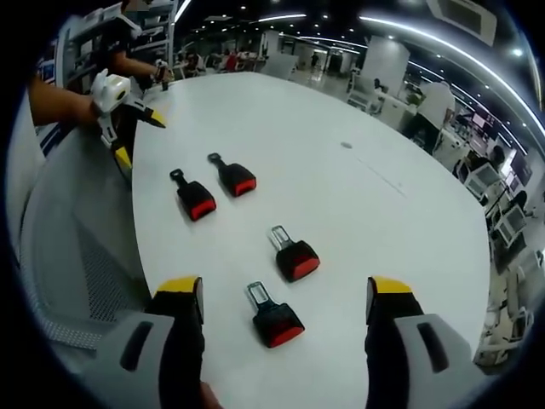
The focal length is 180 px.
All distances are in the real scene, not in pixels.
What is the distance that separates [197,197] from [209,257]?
103mm

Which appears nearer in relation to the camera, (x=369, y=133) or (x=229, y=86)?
(x=369, y=133)

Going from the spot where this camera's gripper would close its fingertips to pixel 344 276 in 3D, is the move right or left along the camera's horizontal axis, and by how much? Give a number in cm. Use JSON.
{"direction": "right", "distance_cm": 9.9}

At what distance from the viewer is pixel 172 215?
0.29 meters

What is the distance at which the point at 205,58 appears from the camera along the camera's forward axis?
3700mm

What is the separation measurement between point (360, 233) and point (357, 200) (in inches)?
3.64

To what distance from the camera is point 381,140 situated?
2.225ft

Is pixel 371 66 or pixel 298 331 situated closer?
pixel 298 331

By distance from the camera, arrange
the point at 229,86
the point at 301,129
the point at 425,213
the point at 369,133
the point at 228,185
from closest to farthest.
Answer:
the point at 228,185 → the point at 425,213 → the point at 301,129 → the point at 369,133 → the point at 229,86

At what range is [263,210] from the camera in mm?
324

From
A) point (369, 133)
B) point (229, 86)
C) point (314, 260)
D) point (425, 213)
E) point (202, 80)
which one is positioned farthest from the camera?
point (202, 80)

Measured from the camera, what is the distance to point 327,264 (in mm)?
264

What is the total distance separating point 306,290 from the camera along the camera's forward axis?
0.760 feet

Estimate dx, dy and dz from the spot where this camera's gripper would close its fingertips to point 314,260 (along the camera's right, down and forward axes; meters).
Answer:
(0.047, 0.016, 0.115)

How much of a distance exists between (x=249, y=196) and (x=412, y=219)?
0.40 meters

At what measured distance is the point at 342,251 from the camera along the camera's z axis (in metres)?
0.28

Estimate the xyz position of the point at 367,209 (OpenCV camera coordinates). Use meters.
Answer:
(0.196, 0.011, 0.363)

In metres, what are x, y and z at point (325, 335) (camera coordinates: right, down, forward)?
(0.063, 0.174, 0.188)

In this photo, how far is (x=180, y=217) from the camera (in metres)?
0.29

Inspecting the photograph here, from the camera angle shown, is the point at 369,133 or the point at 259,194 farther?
the point at 369,133

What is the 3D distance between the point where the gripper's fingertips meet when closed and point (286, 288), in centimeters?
12.0

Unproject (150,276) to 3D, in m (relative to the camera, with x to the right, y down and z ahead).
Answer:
(-0.191, 0.108, 0.205)

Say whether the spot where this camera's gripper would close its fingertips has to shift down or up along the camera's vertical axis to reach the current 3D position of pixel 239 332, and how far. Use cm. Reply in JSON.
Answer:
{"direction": "down", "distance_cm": 9.9}

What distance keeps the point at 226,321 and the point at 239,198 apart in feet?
0.71

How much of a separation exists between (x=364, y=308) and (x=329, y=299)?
0.197 ft

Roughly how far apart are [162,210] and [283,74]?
1630mm

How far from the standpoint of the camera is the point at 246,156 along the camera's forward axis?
17.15 inches
